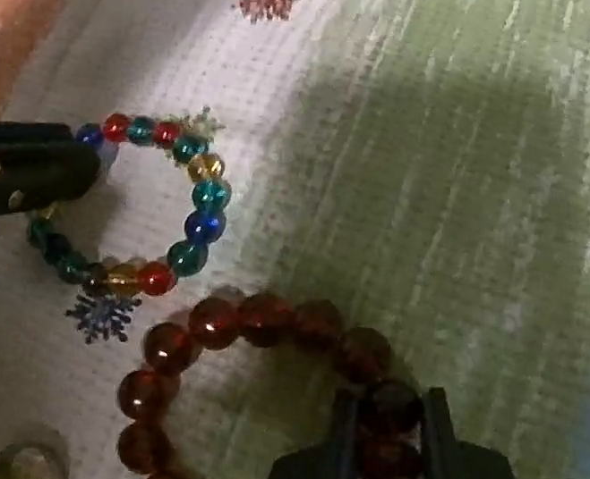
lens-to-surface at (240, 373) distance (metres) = 0.133
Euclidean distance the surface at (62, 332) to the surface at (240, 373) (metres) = 0.055
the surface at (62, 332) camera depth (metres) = 0.146
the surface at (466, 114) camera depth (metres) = 0.154
